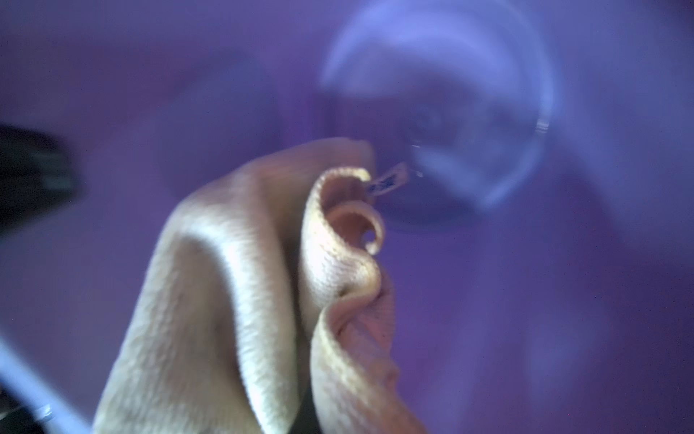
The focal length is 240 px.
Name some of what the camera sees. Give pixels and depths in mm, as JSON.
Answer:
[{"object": "limp cream cloth", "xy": [243, 300], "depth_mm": 80}]

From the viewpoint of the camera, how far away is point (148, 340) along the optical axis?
6.8cm

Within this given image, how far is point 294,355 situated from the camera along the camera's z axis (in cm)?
8.0

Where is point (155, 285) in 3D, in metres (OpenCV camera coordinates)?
(-0.055, 0.020, 0.072)

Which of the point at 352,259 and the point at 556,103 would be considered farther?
the point at 556,103

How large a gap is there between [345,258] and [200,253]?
4.7cm

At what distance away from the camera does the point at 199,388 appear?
0.073m

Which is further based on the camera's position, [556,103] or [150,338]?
[556,103]

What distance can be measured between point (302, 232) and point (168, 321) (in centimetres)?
4.6

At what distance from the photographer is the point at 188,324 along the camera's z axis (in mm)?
74

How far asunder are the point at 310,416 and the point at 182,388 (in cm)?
3.9

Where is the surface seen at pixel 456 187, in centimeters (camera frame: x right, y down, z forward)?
(8.0, -1.7, 16.7)

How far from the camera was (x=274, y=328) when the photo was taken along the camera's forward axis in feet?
0.256

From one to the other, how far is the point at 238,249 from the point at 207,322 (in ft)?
0.077

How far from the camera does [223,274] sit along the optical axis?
0.267 ft

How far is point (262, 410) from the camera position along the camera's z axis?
0.073 metres

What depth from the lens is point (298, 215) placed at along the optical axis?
9.5cm
